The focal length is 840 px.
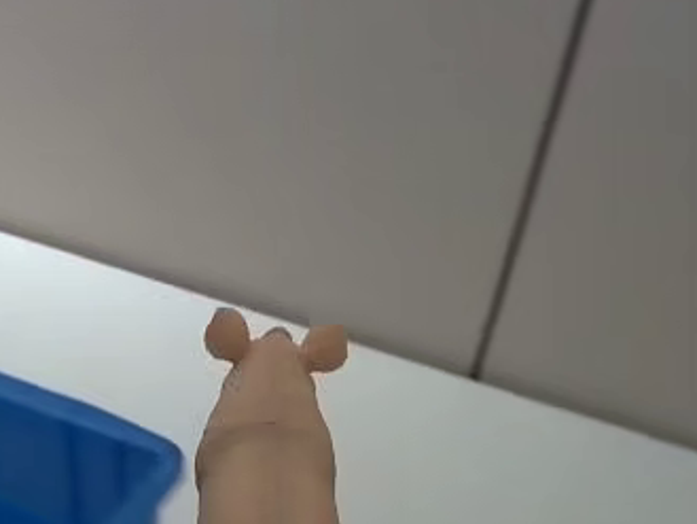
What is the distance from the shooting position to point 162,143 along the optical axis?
0.537 meters

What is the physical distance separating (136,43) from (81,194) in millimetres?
116

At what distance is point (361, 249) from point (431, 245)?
4.4 centimetres

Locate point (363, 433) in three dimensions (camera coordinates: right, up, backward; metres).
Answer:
(0.008, -0.095, -0.461)

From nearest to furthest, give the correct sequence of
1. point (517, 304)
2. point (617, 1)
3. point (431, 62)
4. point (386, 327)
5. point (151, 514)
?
1. point (151, 514)
2. point (617, 1)
3. point (431, 62)
4. point (517, 304)
5. point (386, 327)

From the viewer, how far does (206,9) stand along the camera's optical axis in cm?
49.3

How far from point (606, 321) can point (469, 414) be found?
0.092m

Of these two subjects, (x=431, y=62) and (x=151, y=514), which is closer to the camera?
(x=151, y=514)

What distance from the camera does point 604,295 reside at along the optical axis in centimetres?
48.2

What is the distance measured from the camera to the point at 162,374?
0.480m

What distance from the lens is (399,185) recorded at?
19.56 inches

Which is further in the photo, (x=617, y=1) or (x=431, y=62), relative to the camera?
(x=431, y=62)

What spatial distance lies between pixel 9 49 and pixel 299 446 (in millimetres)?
470

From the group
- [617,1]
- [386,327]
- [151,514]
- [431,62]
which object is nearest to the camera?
[151,514]

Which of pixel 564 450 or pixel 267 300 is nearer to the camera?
pixel 564 450

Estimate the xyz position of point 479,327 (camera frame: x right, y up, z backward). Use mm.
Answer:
(78, -40, -516)

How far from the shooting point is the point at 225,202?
0.540 metres

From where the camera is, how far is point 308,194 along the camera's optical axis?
51.9 cm

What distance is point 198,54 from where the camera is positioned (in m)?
0.505

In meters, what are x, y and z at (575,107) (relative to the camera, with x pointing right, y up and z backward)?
(0.112, 0.076, -0.449)

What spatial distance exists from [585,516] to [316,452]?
12.09 inches

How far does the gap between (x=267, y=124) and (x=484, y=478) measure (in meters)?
0.239

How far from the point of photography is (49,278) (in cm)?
54.8
